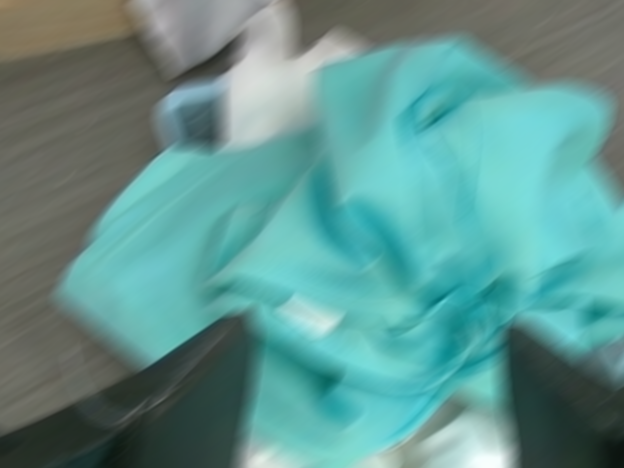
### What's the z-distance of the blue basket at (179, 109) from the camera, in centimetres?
39.1 centimetres

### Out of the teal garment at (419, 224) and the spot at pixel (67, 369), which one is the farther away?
the spot at pixel (67, 369)

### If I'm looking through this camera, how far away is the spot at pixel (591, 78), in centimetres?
57.0 centimetres

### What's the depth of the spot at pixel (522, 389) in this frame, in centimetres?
12.1 centimetres

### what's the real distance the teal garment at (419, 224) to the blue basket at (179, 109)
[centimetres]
18.0 centimetres

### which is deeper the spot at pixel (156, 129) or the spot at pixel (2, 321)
the spot at pixel (156, 129)

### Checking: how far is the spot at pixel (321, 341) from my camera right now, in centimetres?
27.9 centimetres

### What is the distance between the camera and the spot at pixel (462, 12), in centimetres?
57.4 centimetres

